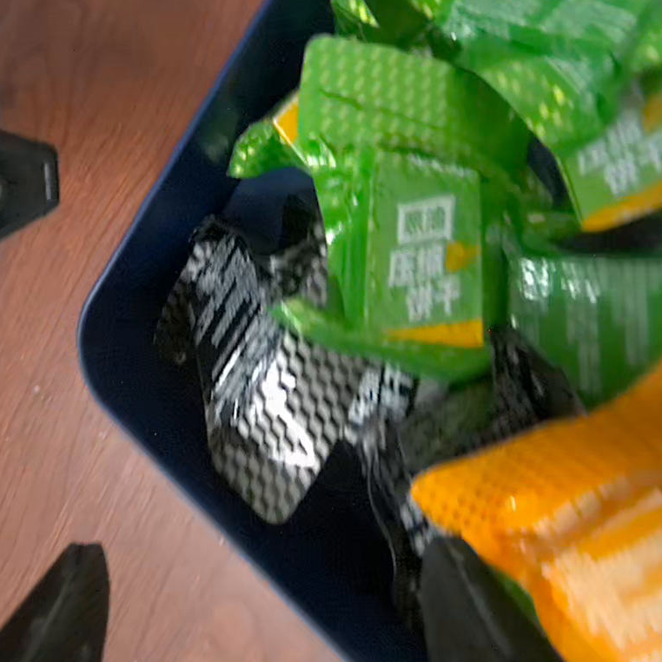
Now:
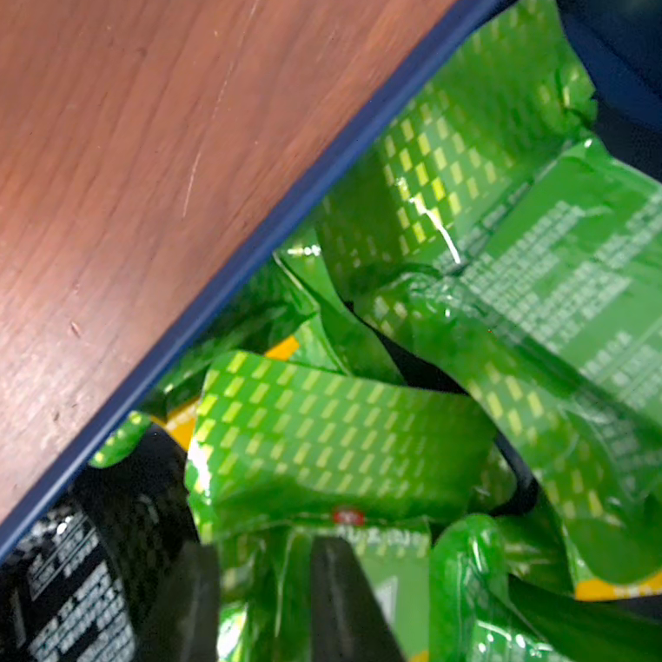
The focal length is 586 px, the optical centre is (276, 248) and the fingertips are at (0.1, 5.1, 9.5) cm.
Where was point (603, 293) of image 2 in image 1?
out of view
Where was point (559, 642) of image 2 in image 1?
[572, 257]
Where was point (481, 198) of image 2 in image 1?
out of view
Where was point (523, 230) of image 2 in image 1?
out of view
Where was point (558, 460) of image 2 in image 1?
[538, 102]
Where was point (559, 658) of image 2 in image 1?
[573, 266]
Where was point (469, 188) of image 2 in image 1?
out of view
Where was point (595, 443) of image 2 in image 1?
[560, 80]
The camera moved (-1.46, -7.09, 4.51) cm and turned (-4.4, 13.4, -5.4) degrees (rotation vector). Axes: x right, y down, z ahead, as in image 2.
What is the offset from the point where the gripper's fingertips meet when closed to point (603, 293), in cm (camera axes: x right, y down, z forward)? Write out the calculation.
In image 1: out of view, so can't triangulate
Depth: about 9.8 cm
Right of the camera = (x - centre x) * depth / focal length = (603 - 276) * 9.8 / 586 = 5.5 cm
Down from the camera = (y - centre y) * depth / focal length = (293 - 248) * 9.8 / 586 = 0.8 cm
Offset = (right, down, depth) - fingertips = (5.5, 0.8, 9.8) - (0.1, 5.1, 9.5) = (5.4, -4.3, 0.3) cm
If I closed now, would that point be between the fingertips? no
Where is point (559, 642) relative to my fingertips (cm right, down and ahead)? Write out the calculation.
In image 1: (572, 257)
Lens distortion: small
With the camera's turn undone = (572, 257) rotated by (4.4, -13.4, 5.4) degrees = (416, 232)
Parallax in y = 232 - 642 = -410 px
Pixels from centre = 232 - 248 = -16 px
Depth = (focal length * move down - pixels from centre * move ahead) / parallax = (586 * (-7.09) - (-16) * 4.51) / (-410) = (-4154.74 - (-72.16)) / (-410) = -4082.58 / (-410) = 10.0 cm
Right of the camera: about 4.8 cm
Down from the camera: about 6.3 cm
Offset = (right, down, depth) - fingertips = (4.8, 6.3, 10.0) - (0.1, 5.1, 9.5) = (4.7, 1.2, 0.5) cm
If I closed now, would that point be between the fingertips? maybe
